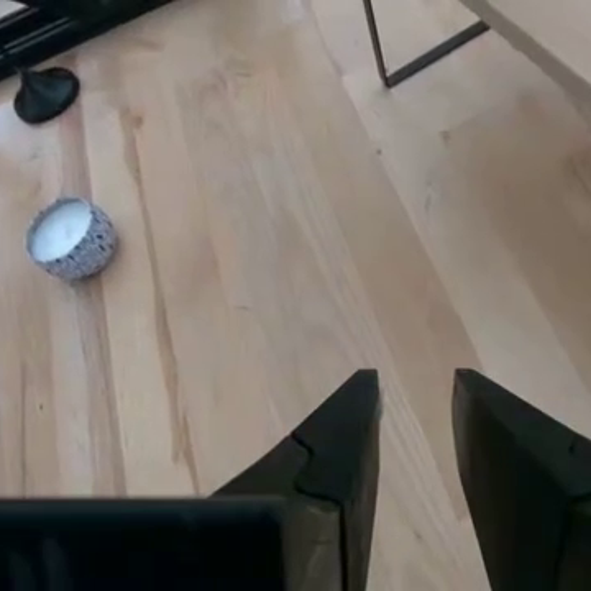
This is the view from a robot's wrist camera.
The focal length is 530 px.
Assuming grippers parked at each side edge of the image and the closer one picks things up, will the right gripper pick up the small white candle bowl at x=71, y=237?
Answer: No
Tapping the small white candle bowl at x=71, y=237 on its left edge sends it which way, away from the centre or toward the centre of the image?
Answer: Toward the centre
